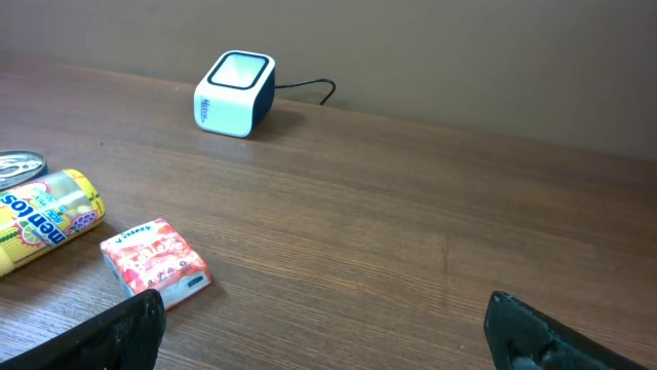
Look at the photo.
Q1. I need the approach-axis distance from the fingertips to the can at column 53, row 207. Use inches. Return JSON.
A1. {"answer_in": 6.3}

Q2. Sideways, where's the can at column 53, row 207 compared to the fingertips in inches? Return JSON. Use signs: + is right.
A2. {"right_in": -8.7}

